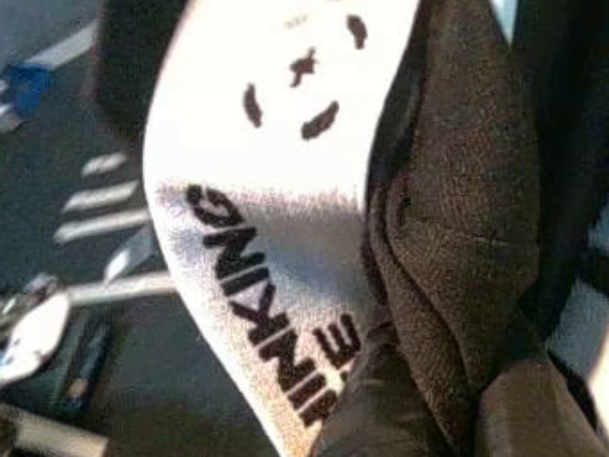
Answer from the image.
what depth is point (436, 134) at
Measure in mm.

Roughly 77 millimeters

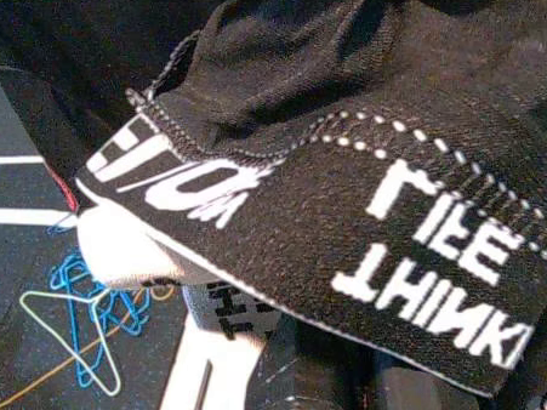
what depth is point (77, 393) at
Measure in mm.

Roughly 904 millimeters

